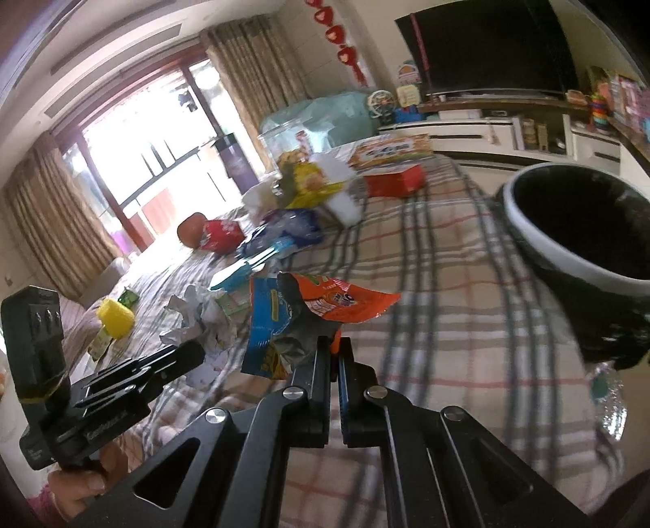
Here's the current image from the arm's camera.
**Measure the bin at [528, 240] to the yellow cup at [116, 323], straight line. Answer in cm. Number only.**
60.7

**What's the distance to the orange snack packet at [325, 303] from the camera position? Answer in cm. Number only.**
13.0

**In the actual world, the orange snack packet at [325, 303] is how far from pixel [258, 130]? Answer in cm. Number only.**
258.2

**Determine the distance from pixel [357, 388] to pixel [189, 167]. Answer in cm. Number only.**
380.8

**Would you say pixel [258, 130] lies more than 110 centimetres from where the camera is? True or false?**
true

